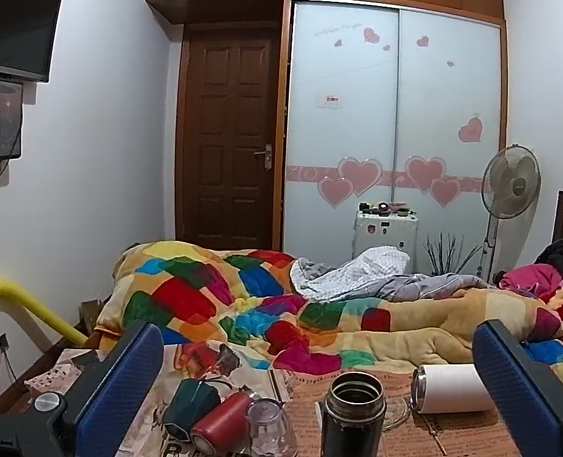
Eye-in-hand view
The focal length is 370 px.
Give me the range from the camera to the spot at (477,42). In feet, please. Digits only.

6.8

Depth ordering question: the spot at (220,415) in front of the spot at (232,312) relative to the camera?

Yes

Could you figure out which of the spot at (143,140) and the spot at (240,407) is farther away?

spot at (143,140)

Camera distance of the spot at (150,82), in feet? Digits only.

8.4

The spot at (232,312) and the spot at (477,42): distance, in feet? Digits only.

7.7

What's the depth of the spot at (427,128) in this frame, in feet? Digits only.

7.4

